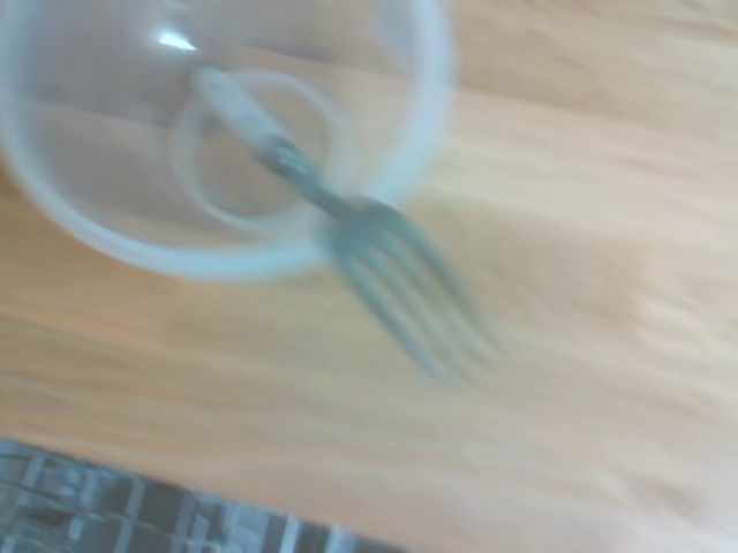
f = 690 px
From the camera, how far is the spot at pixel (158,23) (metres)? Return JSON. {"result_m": 0.334}
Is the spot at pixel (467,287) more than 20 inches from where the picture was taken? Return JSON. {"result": false}
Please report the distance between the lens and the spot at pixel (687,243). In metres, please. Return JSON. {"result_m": 0.342}
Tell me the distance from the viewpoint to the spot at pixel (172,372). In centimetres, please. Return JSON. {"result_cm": 33.6}
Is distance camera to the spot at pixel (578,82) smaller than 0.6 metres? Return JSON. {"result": true}
